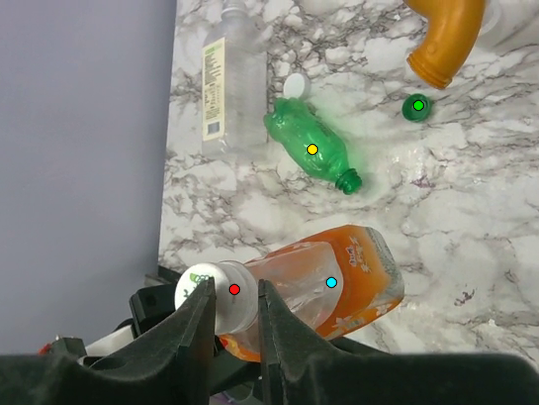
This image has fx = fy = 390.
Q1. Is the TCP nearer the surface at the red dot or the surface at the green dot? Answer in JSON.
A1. {"value": "surface at the red dot"}

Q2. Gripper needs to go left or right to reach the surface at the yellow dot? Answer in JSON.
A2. {"value": "right"}

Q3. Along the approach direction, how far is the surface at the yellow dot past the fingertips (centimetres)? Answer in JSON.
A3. {"value_cm": 31.3}

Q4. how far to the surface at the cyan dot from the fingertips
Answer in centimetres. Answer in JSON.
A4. {"value_cm": 6.3}

